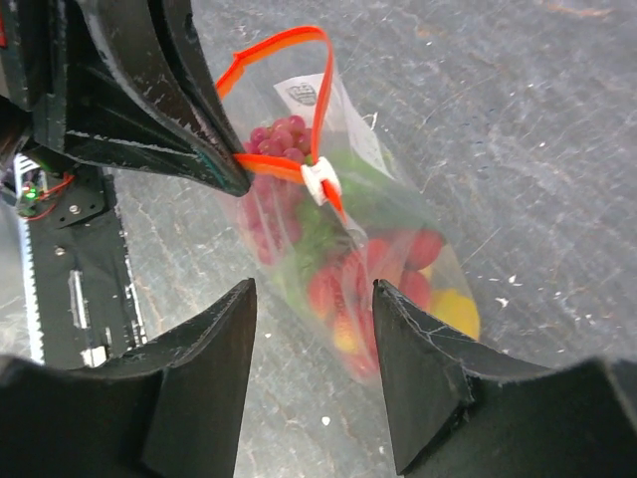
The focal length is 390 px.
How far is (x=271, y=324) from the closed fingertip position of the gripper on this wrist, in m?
0.260

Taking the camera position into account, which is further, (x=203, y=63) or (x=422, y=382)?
(x=203, y=63)

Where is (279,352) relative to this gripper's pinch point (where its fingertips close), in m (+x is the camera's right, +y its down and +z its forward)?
(-0.037, 0.094, 0.236)

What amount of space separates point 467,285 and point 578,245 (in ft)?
0.383

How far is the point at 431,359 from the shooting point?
76 mm

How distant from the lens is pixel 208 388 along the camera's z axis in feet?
0.262

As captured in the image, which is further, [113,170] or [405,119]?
[113,170]

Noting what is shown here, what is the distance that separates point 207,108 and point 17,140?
0.069m

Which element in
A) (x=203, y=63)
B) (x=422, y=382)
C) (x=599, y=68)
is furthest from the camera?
(x=599, y=68)

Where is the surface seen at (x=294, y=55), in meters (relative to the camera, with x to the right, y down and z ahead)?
(-0.032, -0.244, 0.511)

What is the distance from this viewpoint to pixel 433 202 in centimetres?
41.5

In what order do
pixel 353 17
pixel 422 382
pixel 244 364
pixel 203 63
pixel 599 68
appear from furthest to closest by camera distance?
pixel 353 17 > pixel 599 68 > pixel 203 63 > pixel 244 364 > pixel 422 382

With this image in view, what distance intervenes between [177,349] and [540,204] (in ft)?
1.357

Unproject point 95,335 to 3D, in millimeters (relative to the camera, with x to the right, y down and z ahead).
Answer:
(-241, 102, 416)

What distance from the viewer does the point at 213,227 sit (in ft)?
1.449

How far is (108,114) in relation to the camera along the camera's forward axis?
146mm

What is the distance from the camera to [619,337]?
0.347m

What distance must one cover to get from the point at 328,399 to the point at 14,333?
0.359m

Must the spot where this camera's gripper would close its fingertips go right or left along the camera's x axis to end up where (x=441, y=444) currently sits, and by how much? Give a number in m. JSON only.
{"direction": "right", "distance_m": 0.024}

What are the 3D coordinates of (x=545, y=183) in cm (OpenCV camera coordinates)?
(23.9, -5.9, 40.5)

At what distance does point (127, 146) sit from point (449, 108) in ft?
1.281

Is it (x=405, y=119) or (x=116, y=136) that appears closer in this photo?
(x=116, y=136)

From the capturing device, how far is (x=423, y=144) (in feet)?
1.444

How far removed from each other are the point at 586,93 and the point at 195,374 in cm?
52.2

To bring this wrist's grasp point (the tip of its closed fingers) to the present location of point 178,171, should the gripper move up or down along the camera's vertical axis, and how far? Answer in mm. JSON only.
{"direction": "up", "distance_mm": 48}

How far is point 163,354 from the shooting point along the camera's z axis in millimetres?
79

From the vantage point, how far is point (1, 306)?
443 millimetres
